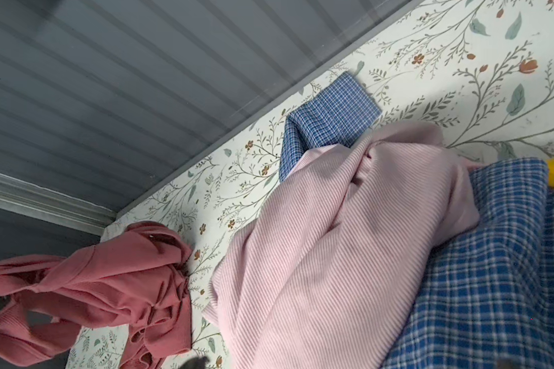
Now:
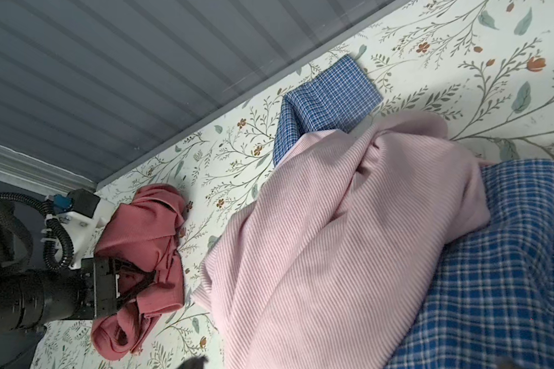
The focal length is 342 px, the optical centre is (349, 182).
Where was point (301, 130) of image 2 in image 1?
[304, 147]
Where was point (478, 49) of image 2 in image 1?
[471, 56]
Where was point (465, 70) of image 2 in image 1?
[459, 78]
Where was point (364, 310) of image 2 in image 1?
[359, 315]
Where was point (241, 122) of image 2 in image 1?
[249, 144]
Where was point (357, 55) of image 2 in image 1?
[355, 72]
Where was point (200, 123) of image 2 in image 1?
[210, 148]
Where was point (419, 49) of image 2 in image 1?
[414, 61]
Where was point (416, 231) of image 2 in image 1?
[406, 235]
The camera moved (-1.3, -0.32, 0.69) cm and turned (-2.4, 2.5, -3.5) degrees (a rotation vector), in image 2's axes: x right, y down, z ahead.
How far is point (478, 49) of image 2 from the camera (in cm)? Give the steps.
Match in image 1: (471, 56)
Lens distortion: small, but non-square pixels can throw off triangulation
Depth by eye ≈ 35.6 cm
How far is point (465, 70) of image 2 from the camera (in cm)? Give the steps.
Match in image 1: (459, 78)
Lens distortion: small, but non-square pixels can throw off triangulation
Depth by eye ≈ 35.7 cm
